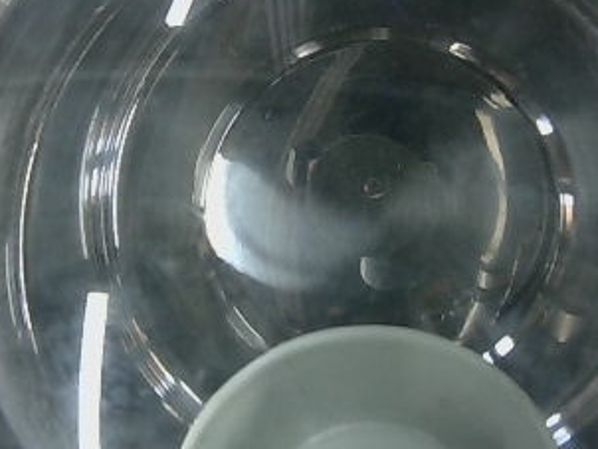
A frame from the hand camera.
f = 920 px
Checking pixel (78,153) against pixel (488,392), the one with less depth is pixel (488,392).
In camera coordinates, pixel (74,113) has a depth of 23.0 centimetres.
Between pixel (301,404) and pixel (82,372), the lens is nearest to pixel (301,404).
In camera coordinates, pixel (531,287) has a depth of 25.9 centimetres.
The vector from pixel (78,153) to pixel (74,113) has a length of 1.1 centimetres.
